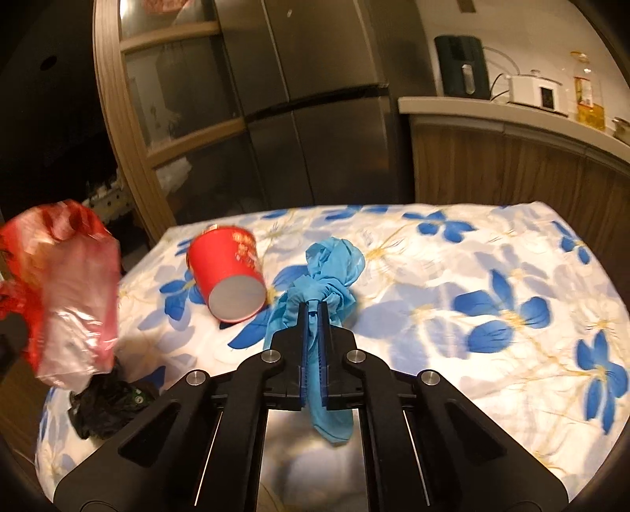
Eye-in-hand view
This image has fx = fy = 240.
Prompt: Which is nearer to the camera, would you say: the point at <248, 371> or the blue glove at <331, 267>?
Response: The point at <248, 371>, it seems.

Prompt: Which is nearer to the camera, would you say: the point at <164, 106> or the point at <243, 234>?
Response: The point at <243, 234>, it seems.

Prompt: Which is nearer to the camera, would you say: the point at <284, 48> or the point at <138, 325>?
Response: The point at <138, 325>, it seems.

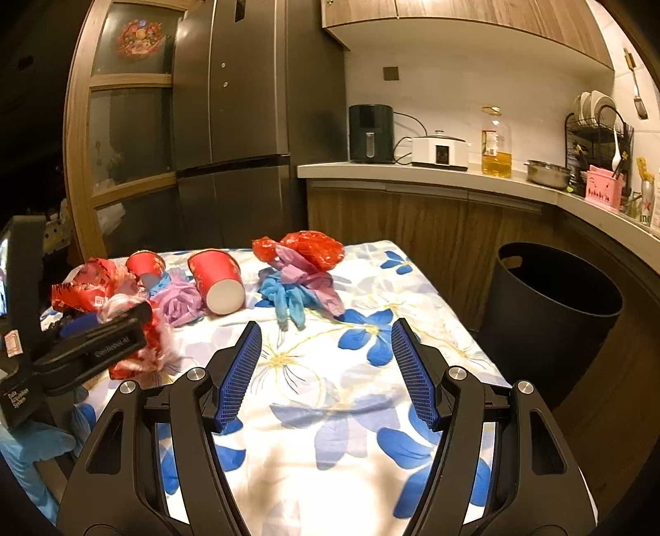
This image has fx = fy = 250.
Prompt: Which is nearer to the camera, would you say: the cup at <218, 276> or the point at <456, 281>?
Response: The cup at <218, 276>, it seems.

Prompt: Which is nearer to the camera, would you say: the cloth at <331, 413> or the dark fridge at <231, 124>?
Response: The cloth, it seems.

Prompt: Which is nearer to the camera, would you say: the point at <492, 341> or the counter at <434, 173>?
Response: The point at <492, 341>, it seems.

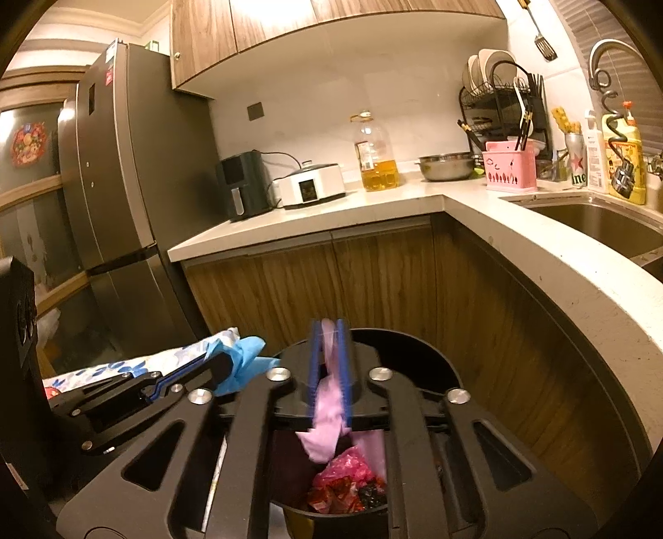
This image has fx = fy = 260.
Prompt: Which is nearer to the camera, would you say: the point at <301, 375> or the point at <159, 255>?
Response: The point at <301, 375>, it seems.

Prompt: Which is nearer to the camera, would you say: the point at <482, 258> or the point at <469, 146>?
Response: The point at <482, 258>, it seems.

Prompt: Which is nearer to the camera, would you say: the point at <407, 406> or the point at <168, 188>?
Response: The point at <407, 406>, it seems.

